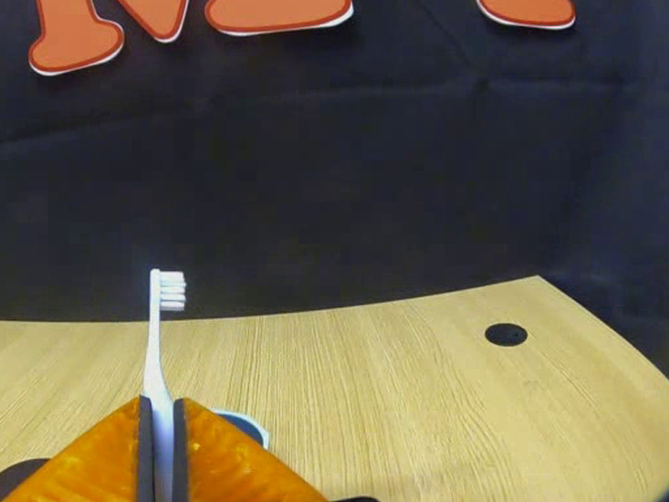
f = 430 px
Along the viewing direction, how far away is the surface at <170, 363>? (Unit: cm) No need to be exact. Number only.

43

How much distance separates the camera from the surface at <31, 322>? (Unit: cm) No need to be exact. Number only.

49

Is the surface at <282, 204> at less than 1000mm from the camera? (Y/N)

Y.

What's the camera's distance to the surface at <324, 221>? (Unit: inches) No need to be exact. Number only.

19

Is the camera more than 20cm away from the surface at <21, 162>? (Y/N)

Y.

